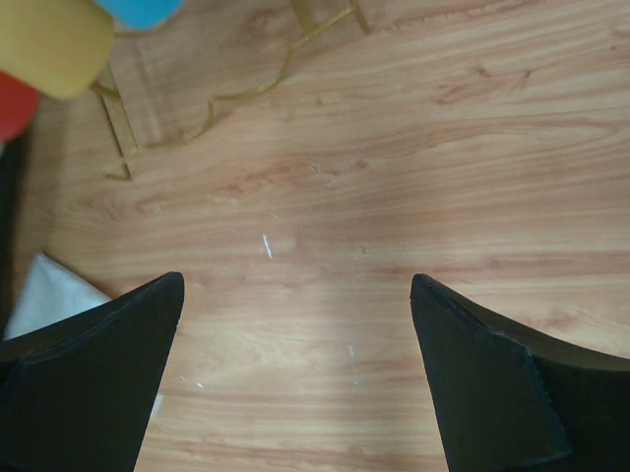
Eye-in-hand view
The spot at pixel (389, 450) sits 38 cm from the camera.
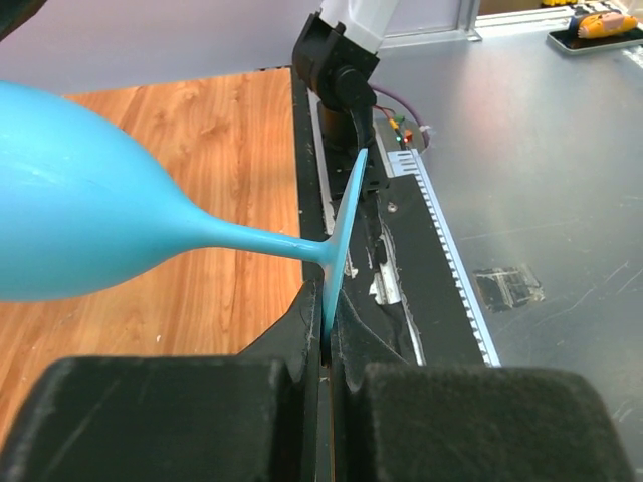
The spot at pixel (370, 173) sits 47 cm from the camera.
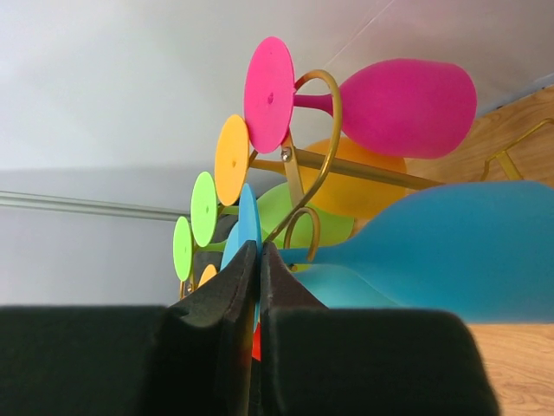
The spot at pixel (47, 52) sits 34 cm from the camera.
